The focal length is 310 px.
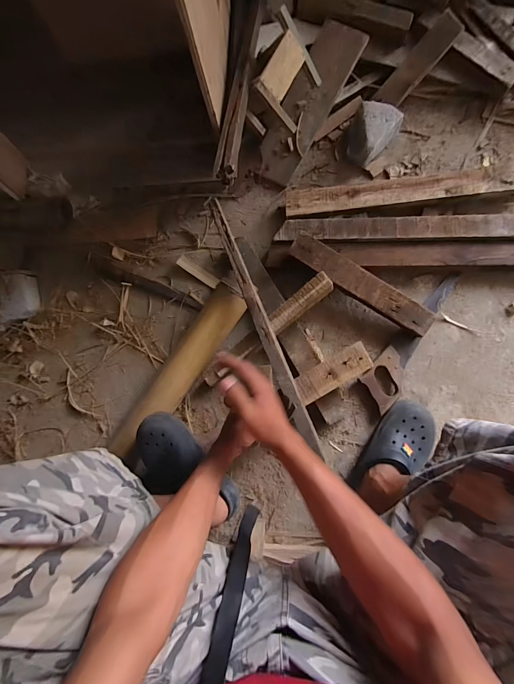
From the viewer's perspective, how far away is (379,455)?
2.147 feet

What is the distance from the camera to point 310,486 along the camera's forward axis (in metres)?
0.390

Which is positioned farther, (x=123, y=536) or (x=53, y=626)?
(x=123, y=536)

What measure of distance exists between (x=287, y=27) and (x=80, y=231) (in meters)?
0.696

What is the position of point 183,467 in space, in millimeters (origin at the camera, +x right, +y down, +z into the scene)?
(-150, 256, 633)

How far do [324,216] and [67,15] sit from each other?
0.812 meters

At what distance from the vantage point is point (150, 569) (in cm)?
34.0

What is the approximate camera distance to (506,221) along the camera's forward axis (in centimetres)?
71.5

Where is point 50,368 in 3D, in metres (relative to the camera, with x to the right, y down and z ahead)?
(-0.545, 0.070, 0.817)

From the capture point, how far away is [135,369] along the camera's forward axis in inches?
31.37

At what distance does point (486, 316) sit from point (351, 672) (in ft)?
2.390

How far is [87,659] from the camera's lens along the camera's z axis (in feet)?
0.859

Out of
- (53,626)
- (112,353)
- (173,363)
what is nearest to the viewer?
(53,626)

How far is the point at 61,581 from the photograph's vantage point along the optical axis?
0.318 meters

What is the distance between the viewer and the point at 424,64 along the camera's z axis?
0.759m

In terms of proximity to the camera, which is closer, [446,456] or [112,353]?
[446,456]

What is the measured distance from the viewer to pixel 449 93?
807mm

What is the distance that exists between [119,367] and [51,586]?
545 millimetres

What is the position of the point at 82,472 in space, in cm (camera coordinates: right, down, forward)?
(-25.3, 18.9, 44.9)

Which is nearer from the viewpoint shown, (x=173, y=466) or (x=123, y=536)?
(x=123, y=536)

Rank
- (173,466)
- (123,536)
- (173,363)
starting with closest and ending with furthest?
1. (123,536)
2. (173,466)
3. (173,363)

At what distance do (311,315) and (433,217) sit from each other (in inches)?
14.35

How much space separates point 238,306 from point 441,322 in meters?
0.489
